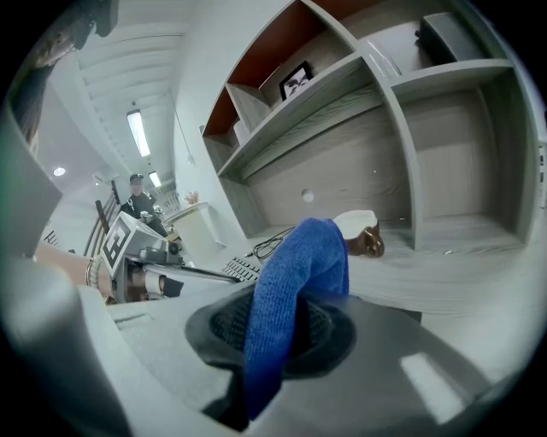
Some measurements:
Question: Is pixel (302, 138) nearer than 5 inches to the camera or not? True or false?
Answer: false

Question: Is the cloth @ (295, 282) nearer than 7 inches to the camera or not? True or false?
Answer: true

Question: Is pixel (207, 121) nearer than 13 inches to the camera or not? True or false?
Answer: false

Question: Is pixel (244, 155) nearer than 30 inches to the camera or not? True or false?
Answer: true

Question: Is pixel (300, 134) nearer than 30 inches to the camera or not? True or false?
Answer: true

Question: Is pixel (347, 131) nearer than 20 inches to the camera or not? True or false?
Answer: true

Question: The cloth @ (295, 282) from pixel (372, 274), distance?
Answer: about 7.4 inches

